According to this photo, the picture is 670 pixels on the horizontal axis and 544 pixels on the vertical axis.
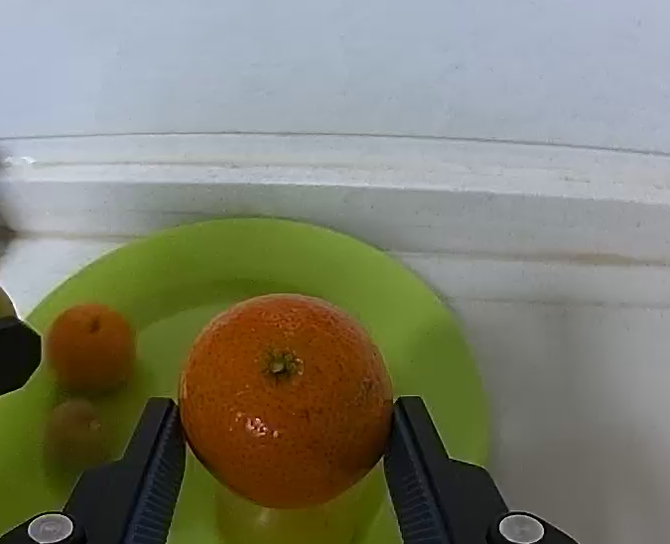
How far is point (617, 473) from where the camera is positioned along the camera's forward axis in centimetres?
23.4

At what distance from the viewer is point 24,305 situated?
31.1 centimetres

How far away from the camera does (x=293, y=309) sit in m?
0.114

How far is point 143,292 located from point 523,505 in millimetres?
204

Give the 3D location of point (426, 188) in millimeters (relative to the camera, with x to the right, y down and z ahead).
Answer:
(45, -40, 294)

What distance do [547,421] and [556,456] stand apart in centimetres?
1.7

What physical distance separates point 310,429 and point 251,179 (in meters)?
0.218

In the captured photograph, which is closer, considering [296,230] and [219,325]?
[219,325]

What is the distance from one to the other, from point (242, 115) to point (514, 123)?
13.2 centimetres

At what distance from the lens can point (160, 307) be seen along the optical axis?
0.966 ft

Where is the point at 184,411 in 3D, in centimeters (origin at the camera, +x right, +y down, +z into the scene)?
(-2.8, 2.7, 11.2)

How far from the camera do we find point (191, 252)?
307 millimetres

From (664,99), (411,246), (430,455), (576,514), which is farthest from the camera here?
(411,246)

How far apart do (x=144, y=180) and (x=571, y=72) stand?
0.721 ft

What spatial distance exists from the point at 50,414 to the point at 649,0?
31.1 centimetres

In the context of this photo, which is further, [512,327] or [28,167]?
[28,167]

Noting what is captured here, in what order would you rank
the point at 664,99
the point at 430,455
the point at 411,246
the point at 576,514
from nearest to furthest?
the point at 430,455 → the point at 576,514 → the point at 664,99 → the point at 411,246

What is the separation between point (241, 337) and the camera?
0.363 ft

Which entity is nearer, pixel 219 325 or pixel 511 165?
pixel 219 325

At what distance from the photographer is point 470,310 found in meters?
0.298

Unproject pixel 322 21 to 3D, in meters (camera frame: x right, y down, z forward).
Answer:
(-0.004, -0.108, 0.249)

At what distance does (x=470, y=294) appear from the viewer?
30.5 centimetres

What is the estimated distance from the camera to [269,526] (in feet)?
0.609
